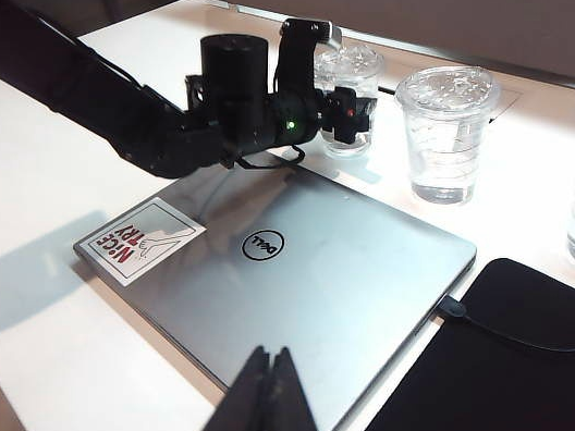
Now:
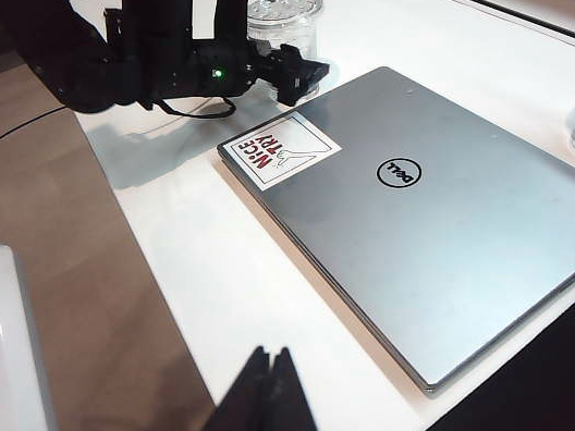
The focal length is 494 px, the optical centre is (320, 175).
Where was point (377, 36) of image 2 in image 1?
hidden
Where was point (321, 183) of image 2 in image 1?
[187, 268]
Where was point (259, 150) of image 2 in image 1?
[120, 243]
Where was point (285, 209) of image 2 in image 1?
[151, 302]
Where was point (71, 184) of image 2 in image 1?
out of view
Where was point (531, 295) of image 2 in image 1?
[390, 344]
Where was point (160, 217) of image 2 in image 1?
[13, 334]
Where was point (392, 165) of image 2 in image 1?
[256, 239]
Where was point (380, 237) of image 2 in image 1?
[249, 314]
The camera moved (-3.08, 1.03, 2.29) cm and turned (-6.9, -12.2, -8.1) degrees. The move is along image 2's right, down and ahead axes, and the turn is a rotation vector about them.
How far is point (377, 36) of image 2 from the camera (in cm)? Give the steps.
Match in image 1: hidden, so can't triangulate
Estimated depth ≈ 70.3 cm
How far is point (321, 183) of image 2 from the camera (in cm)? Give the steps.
Match in image 1: (187, 268)
Lens distortion: small
With the camera's turn undone = (187, 268) rotated by (6.9, 12.2, 8.1) degrees = (289, 194)
Shift in x = 289 - 321 = -32 px
Pixels from centre = 289 - 320 = -31 px
Depth = (focal length * move right - pixels from centre * move ahead) / shift = (494 * (-3.08) - (-31) * 2.29) / (-32) = (-1521.52 - (-70.99)) / (-32) = -1450.53 / (-32) = 45.3 cm
